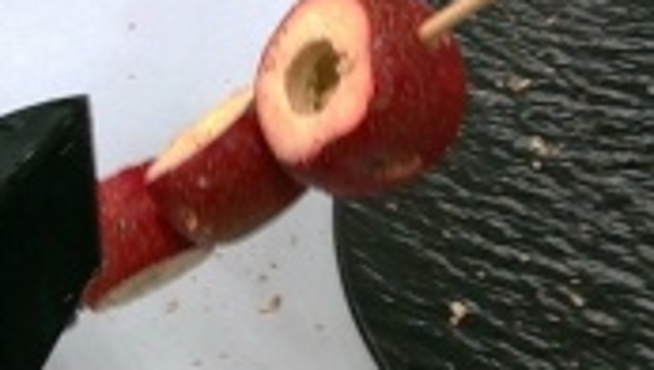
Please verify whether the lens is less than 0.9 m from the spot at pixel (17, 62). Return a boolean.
True

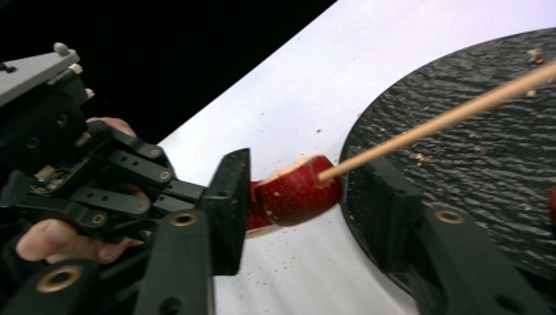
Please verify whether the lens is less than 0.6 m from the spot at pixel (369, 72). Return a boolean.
True

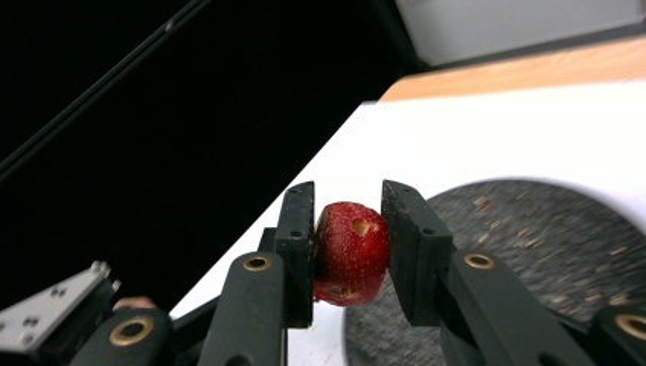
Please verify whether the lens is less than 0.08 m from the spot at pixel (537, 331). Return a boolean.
True

